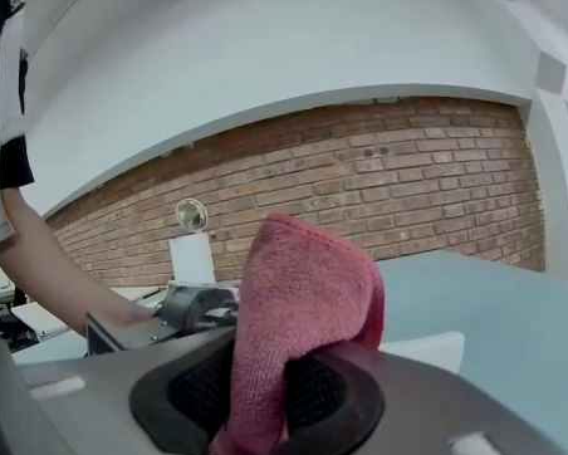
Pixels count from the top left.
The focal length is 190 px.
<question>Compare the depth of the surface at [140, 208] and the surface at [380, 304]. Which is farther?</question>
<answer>the surface at [140, 208]</answer>
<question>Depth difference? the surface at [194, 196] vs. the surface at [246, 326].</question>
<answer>roughly 73.4 centimetres</answer>
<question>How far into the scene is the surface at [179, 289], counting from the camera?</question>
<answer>roughly 14.1 centimetres</answer>
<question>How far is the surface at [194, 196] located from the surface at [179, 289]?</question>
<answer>roughly 77.3 centimetres</answer>
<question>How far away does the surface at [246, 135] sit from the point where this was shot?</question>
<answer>roughly 78.7 centimetres</answer>
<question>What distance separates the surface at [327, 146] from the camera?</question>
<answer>roughly 74.9 centimetres</answer>
